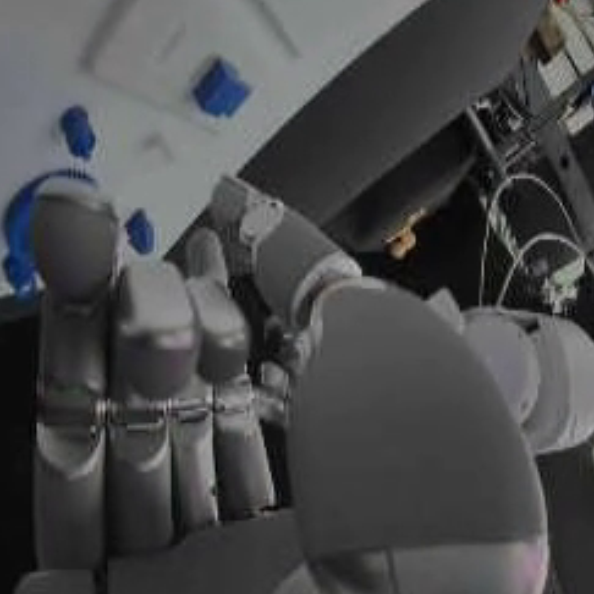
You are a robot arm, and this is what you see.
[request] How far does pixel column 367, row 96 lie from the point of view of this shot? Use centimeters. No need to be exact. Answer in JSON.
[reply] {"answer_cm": 31}
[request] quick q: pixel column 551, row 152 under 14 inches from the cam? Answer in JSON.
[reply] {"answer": false}
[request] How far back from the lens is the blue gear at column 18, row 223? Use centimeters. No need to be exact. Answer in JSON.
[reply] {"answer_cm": 13}
